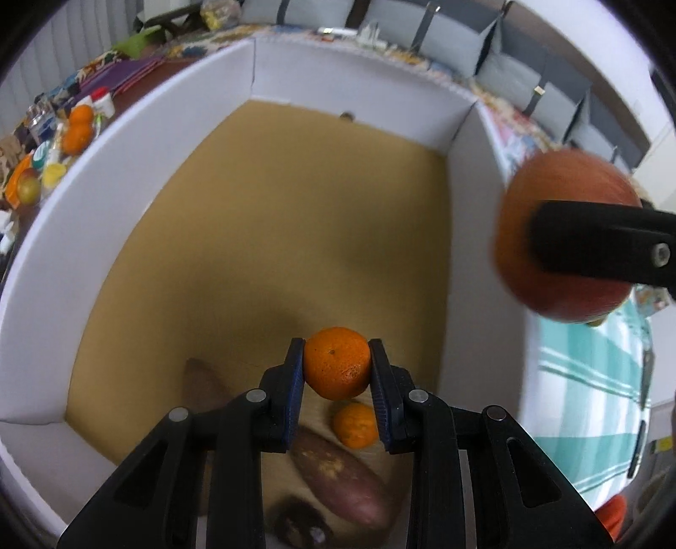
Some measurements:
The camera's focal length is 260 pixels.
Say the depth of point column 427, row 202. [cm] Tell me briefly.
That's 26.3 cm.
As seen in the photo, which lies farther from the camera: point column 489, row 352 or point column 371, row 124? Tell me briefly.
I think point column 371, row 124.
Report the depth value at point column 440, row 227. [cm] Tell me briefly.
It's 25.2 cm away.
